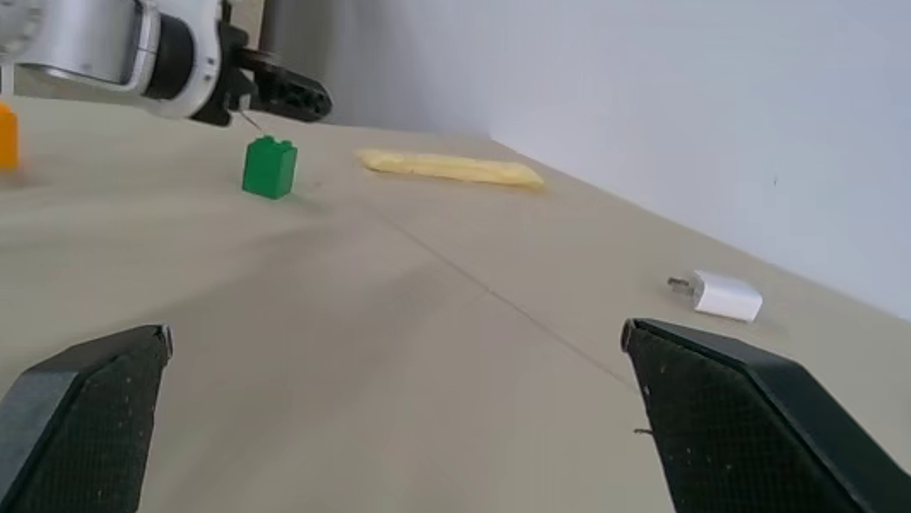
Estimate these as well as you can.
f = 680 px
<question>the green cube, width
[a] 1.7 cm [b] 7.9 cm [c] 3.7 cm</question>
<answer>c</answer>
